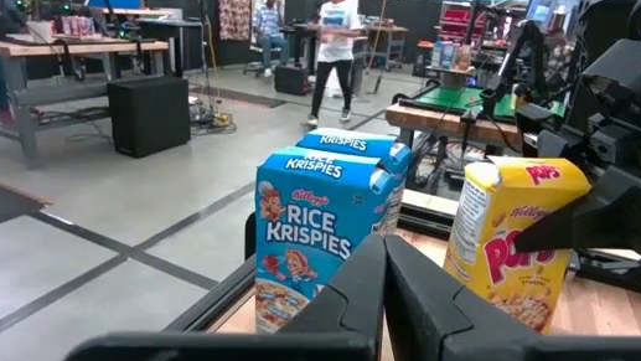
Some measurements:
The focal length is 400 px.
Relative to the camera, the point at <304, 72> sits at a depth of 5.64 metres.
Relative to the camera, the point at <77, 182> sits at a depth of 3.01 metres.
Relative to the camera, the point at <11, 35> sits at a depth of 3.19 metres.
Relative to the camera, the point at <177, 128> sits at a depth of 3.79 metres.
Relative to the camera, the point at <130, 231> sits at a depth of 2.43 metres.
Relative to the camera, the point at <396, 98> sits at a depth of 2.02 metres.
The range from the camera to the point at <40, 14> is 3.28 metres.
